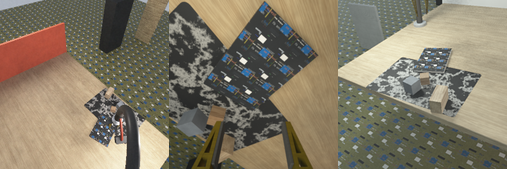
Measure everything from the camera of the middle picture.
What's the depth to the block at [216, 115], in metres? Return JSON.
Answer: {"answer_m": 0.377}
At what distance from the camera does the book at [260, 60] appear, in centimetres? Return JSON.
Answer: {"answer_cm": 29.8}
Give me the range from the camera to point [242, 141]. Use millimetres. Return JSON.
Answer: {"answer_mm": 511}
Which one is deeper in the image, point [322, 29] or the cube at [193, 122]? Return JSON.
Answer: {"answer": "cube at [193, 122]"}
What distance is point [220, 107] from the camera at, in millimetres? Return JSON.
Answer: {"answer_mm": 402}
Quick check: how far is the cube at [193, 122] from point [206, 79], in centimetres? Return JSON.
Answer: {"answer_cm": 12.6}
